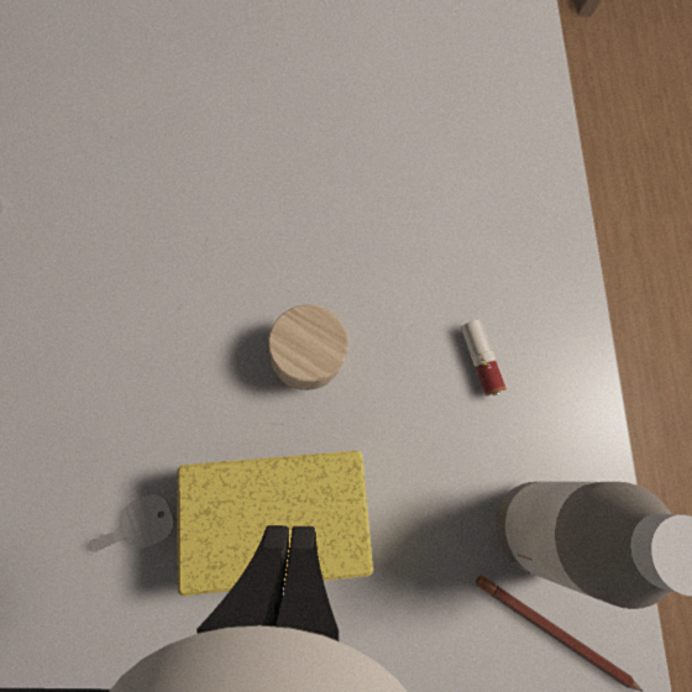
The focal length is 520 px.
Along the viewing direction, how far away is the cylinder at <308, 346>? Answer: 31.1 centimeters
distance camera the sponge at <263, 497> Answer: 28.2 centimeters
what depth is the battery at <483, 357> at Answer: 34.0 centimeters
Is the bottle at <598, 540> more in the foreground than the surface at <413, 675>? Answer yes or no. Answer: Yes
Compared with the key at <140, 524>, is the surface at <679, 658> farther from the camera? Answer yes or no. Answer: Yes
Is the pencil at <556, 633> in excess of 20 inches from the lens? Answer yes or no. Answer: No
